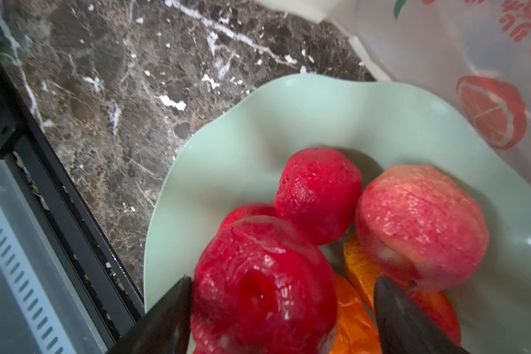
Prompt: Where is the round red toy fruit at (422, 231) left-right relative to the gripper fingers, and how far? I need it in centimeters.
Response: 6.1 cm to the right

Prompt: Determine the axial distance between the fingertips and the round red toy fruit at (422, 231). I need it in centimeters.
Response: 1.5 cm

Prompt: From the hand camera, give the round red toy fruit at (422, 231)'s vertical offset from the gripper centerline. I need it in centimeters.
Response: 1.4 cm up

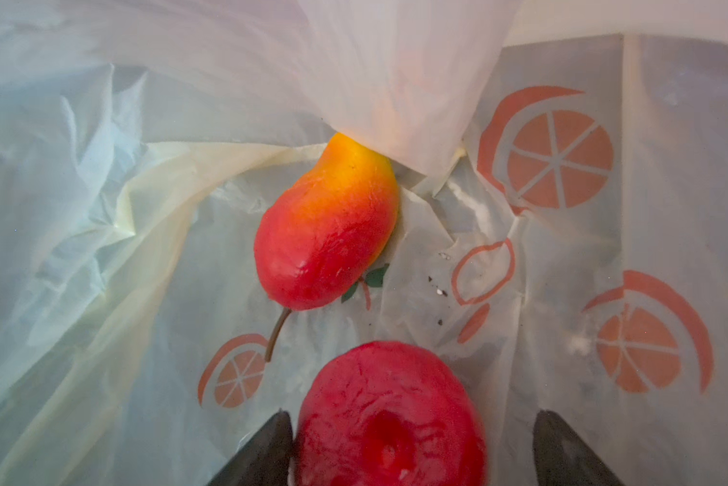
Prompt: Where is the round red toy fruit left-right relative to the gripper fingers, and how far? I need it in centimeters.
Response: 0.6 cm to the left

